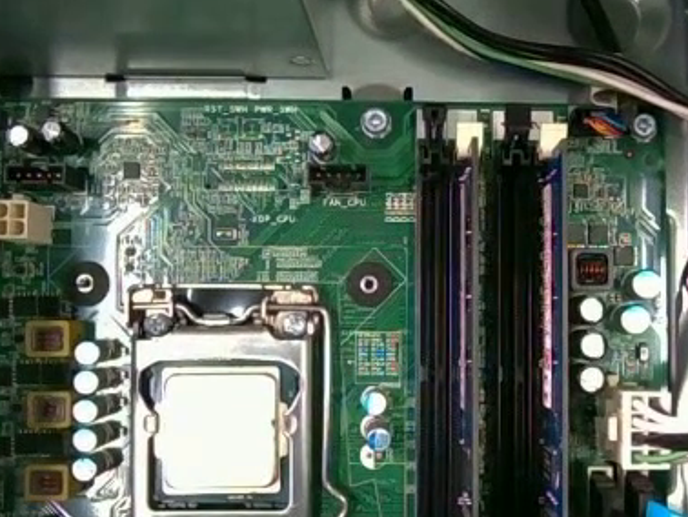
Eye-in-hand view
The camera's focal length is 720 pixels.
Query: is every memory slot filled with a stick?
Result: no, some of the slots are empty.
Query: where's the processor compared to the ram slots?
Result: to the left of them
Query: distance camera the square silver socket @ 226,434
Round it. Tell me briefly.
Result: I'd say 19 centimetres.
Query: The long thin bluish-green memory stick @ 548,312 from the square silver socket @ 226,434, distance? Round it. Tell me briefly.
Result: It's about 9 centimetres.
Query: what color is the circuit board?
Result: green
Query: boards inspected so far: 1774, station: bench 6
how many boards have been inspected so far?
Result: 1774 boards have been inspected so far.
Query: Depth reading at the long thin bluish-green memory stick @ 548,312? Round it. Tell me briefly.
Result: Around 17 centimetres.
